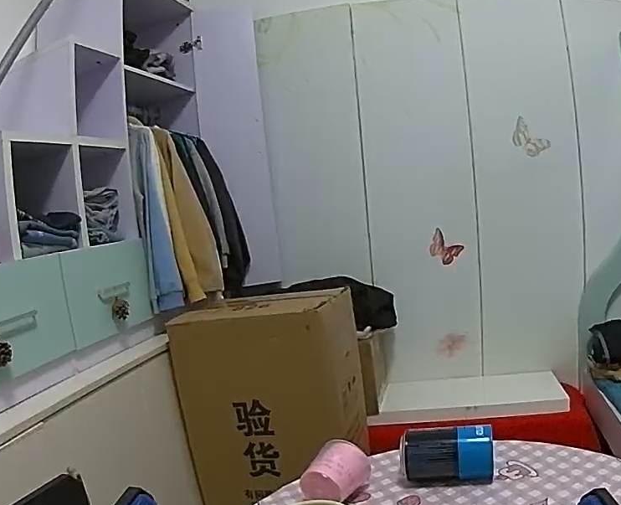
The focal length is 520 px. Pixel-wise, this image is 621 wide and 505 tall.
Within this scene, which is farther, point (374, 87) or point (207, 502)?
point (374, 87)

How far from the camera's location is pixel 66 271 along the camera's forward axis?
3.715 ft

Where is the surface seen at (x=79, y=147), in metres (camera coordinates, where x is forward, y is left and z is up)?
(1.261, 0.609, 0.297)

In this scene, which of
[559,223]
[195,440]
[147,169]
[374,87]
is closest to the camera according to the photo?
[195,440]

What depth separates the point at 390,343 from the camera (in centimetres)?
188.9

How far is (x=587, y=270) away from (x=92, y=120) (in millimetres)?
1751

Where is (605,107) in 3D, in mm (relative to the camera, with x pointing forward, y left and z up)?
(1629, -1049, 580)

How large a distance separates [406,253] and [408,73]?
0.670 metres

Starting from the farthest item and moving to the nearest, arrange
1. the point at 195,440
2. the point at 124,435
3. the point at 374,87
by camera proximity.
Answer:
1. the point at 374,87
2. the point at 195,440
3. the point at 124,435

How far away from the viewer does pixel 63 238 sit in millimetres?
1156

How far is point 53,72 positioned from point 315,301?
96.0 centimetres

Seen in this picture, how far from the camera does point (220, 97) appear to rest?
74.28 inches

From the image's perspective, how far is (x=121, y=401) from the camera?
1.117 meters

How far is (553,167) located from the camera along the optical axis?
5.573 ft

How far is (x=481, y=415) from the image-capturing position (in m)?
1.516

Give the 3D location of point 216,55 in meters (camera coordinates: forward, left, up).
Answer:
(1.881, 0.369, 0.768)

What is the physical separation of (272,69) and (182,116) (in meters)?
0.382

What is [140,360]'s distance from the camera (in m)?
1.212

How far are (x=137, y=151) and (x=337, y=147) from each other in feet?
2.415

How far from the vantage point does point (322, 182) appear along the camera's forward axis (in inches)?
75.13

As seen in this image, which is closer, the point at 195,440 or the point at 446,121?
the point at 195,440

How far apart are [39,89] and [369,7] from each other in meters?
1.201

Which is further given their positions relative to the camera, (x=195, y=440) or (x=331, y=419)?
(x=195, y=440)
